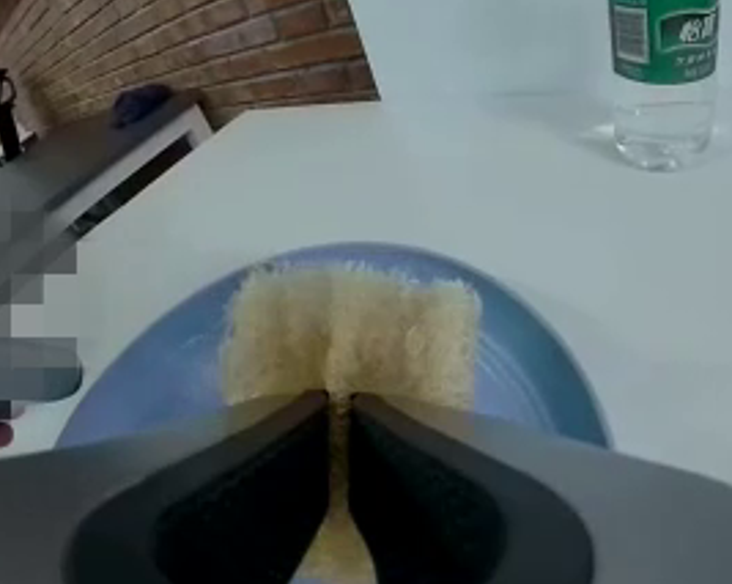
* **the plate near <549, 376> distance from pixel <198, 28>:** 93 cm
* **depth at the sponge near <349, 335>:** 12 cm
